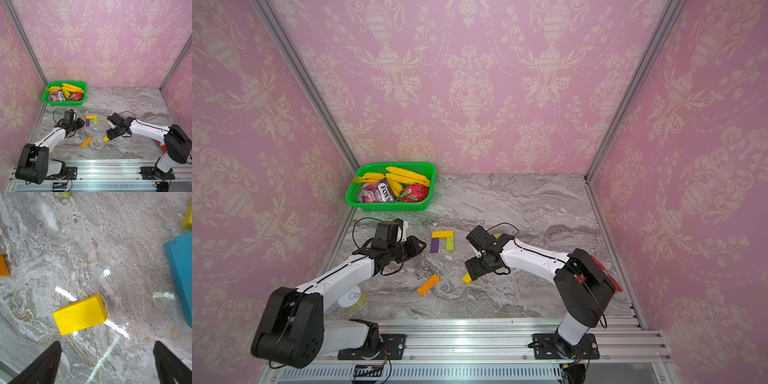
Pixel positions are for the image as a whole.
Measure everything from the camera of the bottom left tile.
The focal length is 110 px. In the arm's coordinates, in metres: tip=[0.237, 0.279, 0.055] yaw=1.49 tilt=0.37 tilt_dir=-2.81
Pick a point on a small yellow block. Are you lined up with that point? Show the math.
Small yellow block: pixel (80, 314)
Where the gripper would land: (111, 323)
Gap right in the picture ~ -0.036 m
Gap up in the picture ~ 0.016 m
Picture right, in the arm's axes = (cos(yaw), sin(yaw)) = (cos(1.49), sin(1.49)) = (0.081, 0.997)
Picture up, in the arm's axes = (-sin(yaw), cos(yaw)) = (-0.997, 0.081)
Move = gap right * picture right + gap up * picture up = -0.036 * (0.081, 0.997) + 0.016 * (-0.997, 0.081) = (-0.019, -0.035) m
Goal = tip + move = (0.237, 0.279) + (-0.019, -0.035) = (0.218, 0.244) m
Length of the move = sqrt((-0.019)**2 + (-0.035)**2) = 0.040 m
Lined up (within 0.02 m)? 0.040 >= 0.02, so no
